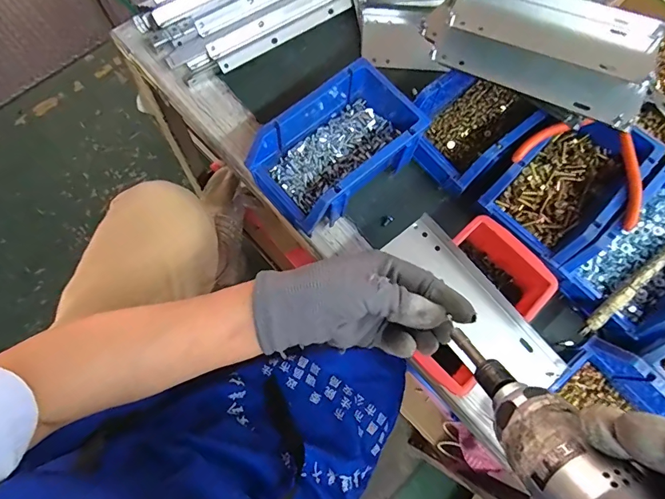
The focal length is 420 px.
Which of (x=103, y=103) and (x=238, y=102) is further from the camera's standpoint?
(x=103, y=103)

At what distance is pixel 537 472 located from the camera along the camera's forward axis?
0.18 m

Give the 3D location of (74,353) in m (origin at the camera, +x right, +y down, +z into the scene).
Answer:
(-0.187, 0.075, 0.303)

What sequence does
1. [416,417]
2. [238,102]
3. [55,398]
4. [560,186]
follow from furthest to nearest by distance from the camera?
[416,417] → [238,102] → [560,186] → [55,398]

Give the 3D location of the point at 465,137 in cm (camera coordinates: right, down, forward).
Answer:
(14.8, -12.5, 46.6)

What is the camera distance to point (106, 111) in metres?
1.28

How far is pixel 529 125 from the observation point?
0.41 metres

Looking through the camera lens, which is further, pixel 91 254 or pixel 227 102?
pixel 227 102

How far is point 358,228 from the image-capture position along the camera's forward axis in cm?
44.7

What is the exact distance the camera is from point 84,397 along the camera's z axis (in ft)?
1.00

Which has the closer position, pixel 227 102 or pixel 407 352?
pixel 407 352

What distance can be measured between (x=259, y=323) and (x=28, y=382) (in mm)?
167

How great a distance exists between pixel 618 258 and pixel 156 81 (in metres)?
0.53

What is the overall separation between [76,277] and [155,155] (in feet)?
3.33

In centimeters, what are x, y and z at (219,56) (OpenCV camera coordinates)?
(-13.1, -22.4, 48.5)

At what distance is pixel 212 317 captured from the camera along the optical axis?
0.997 ft

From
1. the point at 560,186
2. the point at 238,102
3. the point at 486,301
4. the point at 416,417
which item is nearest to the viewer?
the point at 486,301

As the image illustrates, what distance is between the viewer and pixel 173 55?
0.48 m

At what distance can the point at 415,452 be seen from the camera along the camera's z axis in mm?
1065

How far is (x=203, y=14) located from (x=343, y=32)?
16.5 cm

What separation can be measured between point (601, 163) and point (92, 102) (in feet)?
4.42

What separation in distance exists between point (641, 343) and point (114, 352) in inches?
17.62

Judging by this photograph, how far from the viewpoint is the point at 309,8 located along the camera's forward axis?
20.03 inches
